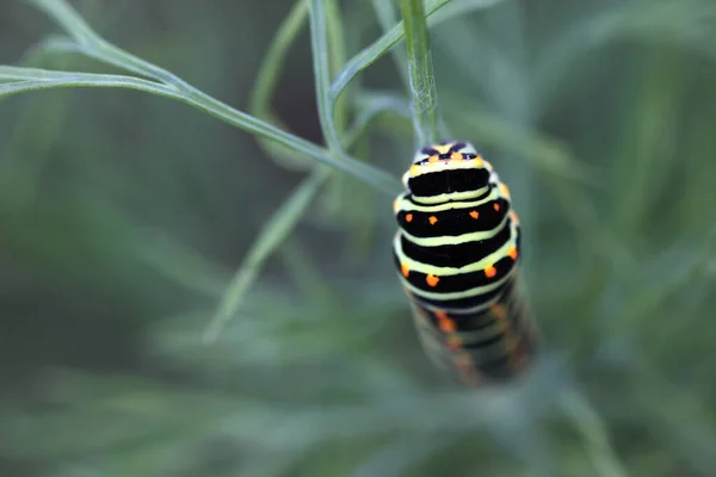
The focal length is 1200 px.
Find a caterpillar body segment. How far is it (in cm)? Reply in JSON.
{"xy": [462, 266], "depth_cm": 8.3}
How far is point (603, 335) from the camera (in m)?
0.119
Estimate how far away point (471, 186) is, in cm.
8.0
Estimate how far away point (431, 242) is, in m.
0.081
